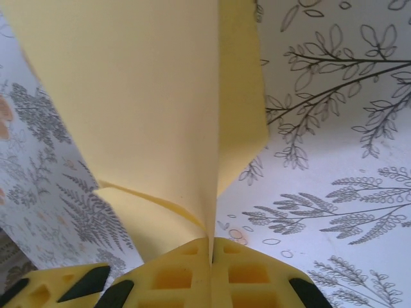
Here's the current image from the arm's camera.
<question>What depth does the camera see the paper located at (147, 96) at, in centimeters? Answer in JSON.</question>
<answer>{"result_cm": 13}</answer>
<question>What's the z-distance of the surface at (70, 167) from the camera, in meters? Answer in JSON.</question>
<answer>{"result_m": 0.23}</answer>
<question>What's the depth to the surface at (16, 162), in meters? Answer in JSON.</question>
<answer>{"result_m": 0.29}</answer>
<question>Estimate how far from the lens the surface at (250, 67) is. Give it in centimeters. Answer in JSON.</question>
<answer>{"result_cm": 10}</answer>
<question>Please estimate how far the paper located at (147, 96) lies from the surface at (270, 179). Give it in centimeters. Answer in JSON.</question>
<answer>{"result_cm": 8}</answer>
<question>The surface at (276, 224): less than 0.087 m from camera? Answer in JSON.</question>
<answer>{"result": false}</answer>
